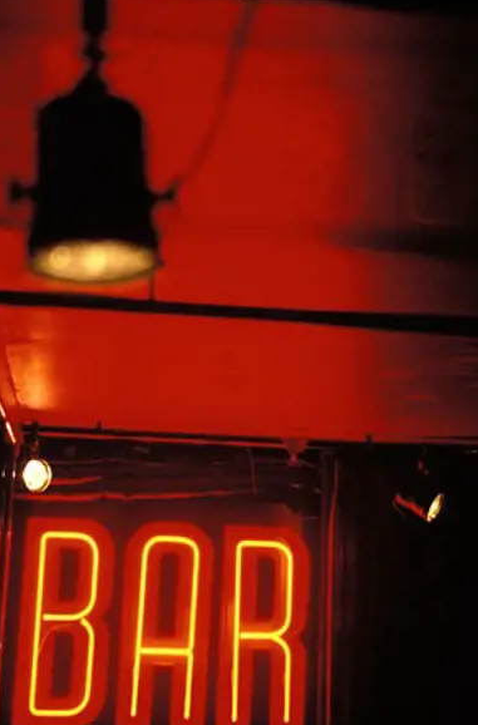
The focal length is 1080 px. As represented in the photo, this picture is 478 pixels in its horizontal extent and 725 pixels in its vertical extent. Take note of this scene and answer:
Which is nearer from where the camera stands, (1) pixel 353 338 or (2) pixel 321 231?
(2) pixel 321 231

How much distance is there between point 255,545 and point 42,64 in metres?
4.61

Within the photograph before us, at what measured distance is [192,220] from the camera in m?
3.19

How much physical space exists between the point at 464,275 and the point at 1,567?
12.2 feet

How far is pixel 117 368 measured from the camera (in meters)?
4.96

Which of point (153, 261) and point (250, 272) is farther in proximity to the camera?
point (250, 272)

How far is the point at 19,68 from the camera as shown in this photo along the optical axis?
8.00ft

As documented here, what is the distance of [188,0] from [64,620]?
4.88m

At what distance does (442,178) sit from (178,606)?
13.9 ft

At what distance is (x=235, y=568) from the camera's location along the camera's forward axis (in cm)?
660

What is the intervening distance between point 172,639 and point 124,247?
191 inches

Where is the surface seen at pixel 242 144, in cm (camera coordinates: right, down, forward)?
(1, -56, 277)

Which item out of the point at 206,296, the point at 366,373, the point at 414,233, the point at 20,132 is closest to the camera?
the point at 20,132

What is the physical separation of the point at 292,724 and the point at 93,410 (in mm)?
2286

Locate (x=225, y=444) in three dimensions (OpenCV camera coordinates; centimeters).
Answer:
(-9, 52, 688)

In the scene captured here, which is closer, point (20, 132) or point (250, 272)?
point (20, 132)

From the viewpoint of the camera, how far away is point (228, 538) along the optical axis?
6696mm

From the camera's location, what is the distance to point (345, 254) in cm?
343

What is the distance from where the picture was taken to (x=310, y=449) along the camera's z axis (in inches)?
271

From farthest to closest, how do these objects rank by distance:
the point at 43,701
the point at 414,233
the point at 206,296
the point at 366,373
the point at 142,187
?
the point at 43,701 → the point at 366,373 → the point at 206,296 → the point at 414,233 → the point at 142,187

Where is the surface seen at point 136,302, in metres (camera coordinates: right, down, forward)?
(-0.37, -0.22, 3.94)

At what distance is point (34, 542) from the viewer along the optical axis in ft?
21.4

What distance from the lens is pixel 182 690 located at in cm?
648
